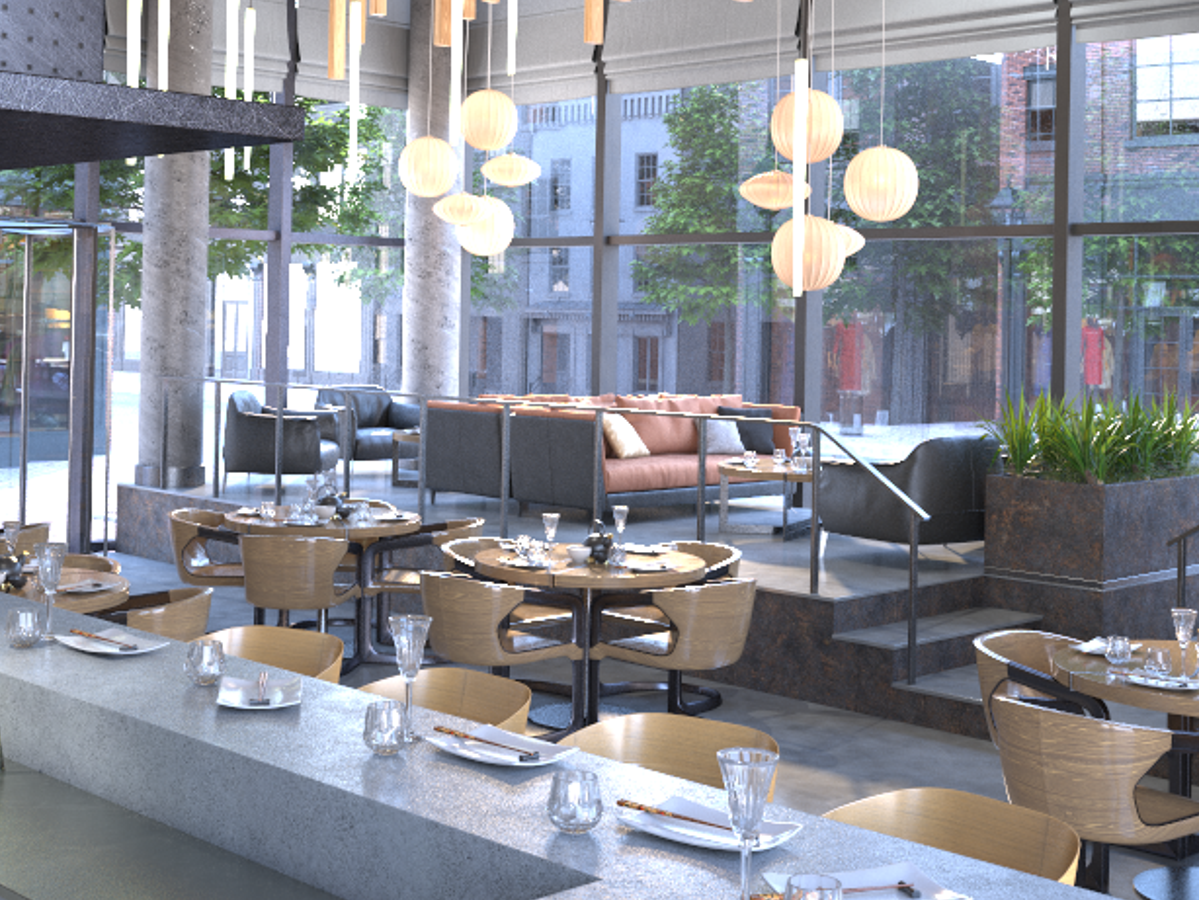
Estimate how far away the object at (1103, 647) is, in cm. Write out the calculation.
Edge pixels: (1073, 643), (1137, 650)
Physical size ≈ 22.8 cm
Size in pixels = √((1137 - 1073)² + (650 - 643)²) = 64 px
Focal length ≈ 1730 px
Distance from the camera = focal length × physical size / size in pixels = 1730 × 22.8 / 64 = 616.3 cm
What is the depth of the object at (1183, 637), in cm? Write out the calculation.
Edge pixels: (1184, 607), (1184, 676)
Physical size ≈ 22.6 cm
Size in pixels = 676 - 607 = 69 px
Distance from the camera = focal length × physical size / size in pixels = 1730 × 22.6 / 69 = 566.6 cm
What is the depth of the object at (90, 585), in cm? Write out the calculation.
Edge pixels: (57, 588), (124, 583)
Physical size ≈ 27.3 cm
Size in pixels = √((124 - 57)² + (588 - 583)²) = 67 px
Distance from the camera = focal length × physical size / size in pixels = 1730 × 27.3 / 67 = 704.9 cm
